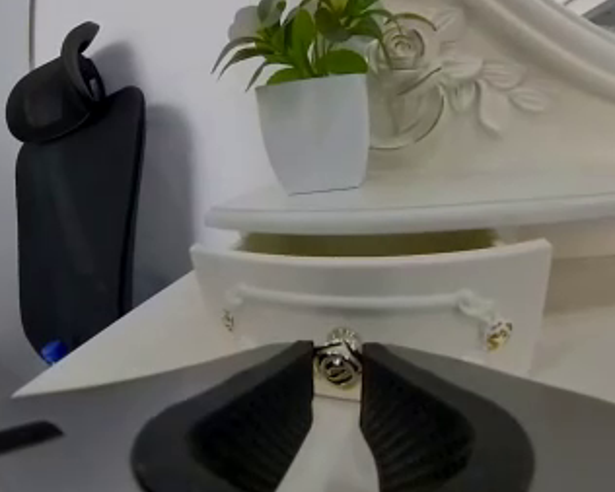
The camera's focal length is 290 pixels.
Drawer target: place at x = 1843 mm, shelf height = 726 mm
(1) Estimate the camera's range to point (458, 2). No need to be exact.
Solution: 17 cm
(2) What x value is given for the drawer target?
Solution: 1843 mm
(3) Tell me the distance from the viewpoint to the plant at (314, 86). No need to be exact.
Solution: 15 cm
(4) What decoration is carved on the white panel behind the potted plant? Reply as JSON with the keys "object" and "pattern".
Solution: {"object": "white panel", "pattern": "raised rose and leaves"}
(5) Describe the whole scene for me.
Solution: A gripper with two black ridged fingers is at the knob of a small white drawer, which is partly open. A leafy green plant in a white pot sits on the ledge above, next to ornate carved white woodwork. On the left, a black chair back with a headrest stands against a pale wall.
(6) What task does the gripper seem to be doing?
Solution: It seems to be opening or closing a small white drawer by its knob.
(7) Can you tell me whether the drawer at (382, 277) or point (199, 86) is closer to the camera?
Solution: the drawer at (382, 277)
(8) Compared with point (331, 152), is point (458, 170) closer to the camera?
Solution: no
